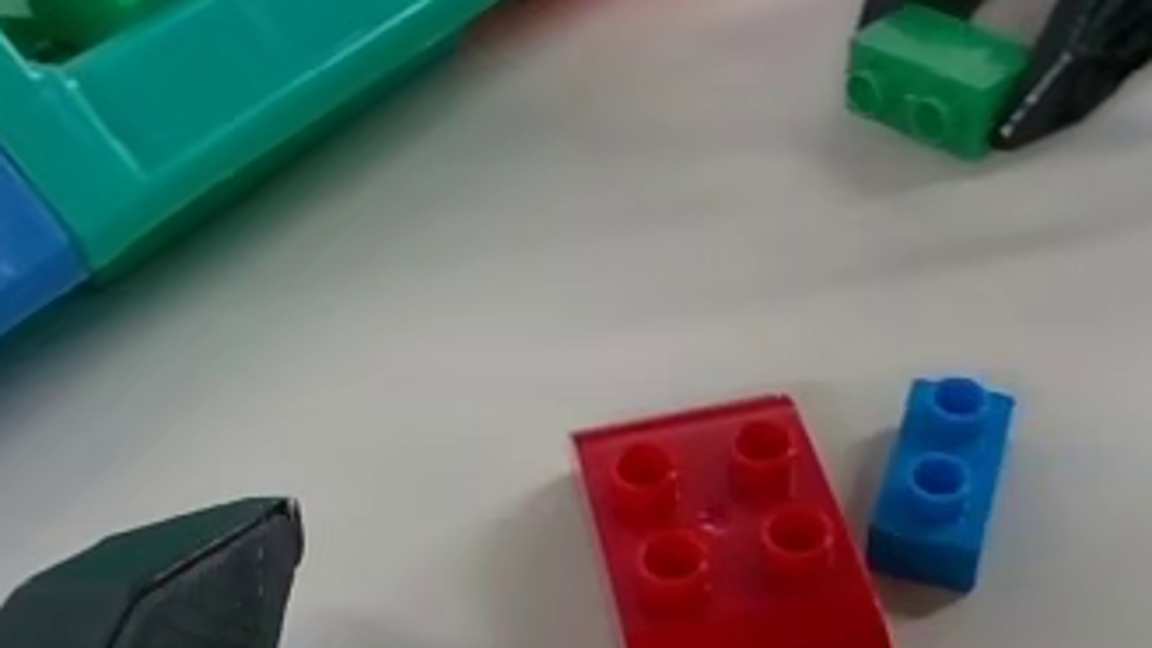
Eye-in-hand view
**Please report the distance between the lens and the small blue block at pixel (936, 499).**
18.6 cm

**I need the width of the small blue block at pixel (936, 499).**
1.6 cm

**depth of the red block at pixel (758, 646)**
16.7 cm

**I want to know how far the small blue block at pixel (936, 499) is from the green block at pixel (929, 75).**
10.4 cm

